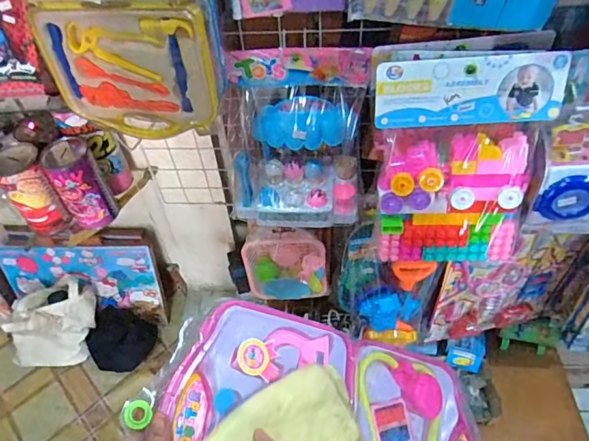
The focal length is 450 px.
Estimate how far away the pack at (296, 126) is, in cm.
75.7
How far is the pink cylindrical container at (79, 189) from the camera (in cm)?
105.0
